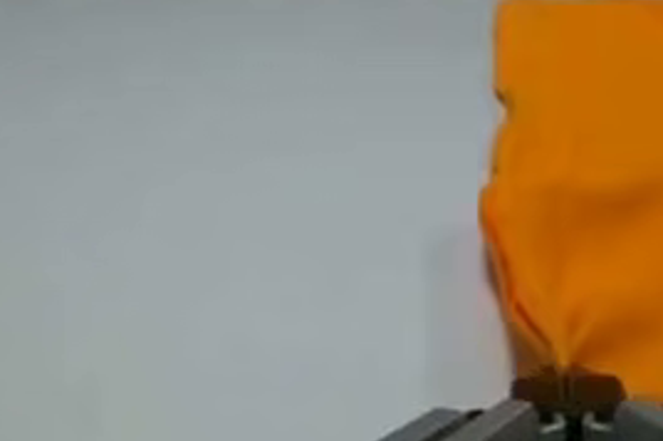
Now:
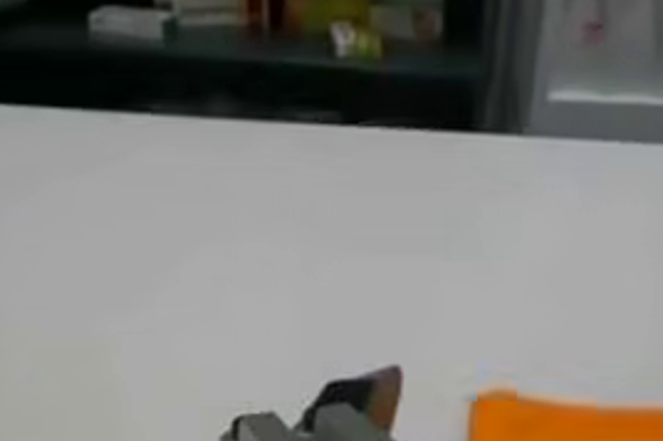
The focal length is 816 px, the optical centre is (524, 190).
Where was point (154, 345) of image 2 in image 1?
[309, 79]
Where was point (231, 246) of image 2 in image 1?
[360, 38]
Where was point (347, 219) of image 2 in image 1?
[448, 25]
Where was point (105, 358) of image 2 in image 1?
[276, 84]
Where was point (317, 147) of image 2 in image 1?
out of view
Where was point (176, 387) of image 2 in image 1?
[327, 95]
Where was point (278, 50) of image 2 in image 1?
hidden
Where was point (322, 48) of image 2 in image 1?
hidden
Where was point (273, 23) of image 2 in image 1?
hidden
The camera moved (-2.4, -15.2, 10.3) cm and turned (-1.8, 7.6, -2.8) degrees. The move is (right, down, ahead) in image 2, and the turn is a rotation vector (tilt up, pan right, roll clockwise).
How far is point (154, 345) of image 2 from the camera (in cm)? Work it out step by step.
Match in image 1: (309, 79)
Lens distortion: small
Corrected for the turn = (309, 79) rotated by (1.8, -7.6, 2.8) degrees = (194, 33)
Parallax in y = 33 − 345 = -312 px
Pixels from centre = 33 − 190 = -157 px
Depth = (focal length × move down − pixels from centre × move ahead) / parallax = (816 × (-15.2) − (-157) × 10.3) / (-312) = (-12403.2 − (-1617.1)) / (-312) = -10786.1 / (-312) = 34.6 cm
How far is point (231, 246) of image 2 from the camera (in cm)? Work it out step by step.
Match in image 1: (360, 38)
Lens distortion: small
Corrected for the turn = (360, 38) rotated by (1.8, -7.6, 2.8) degrees = (251, -6)
Parallax in y = -6 − 246 = -252 px
Pixels from centre = -6 − 190 = -196 px
Depth = (focal length × move down − pixels from centre × move ahead) / parallax = (816 × (-15.2) − (-196) × 10.3) / (-252) = (-12403.2 − (-2018.8)) / (-252) = -10384.4 / (-252) = 41.2 cm
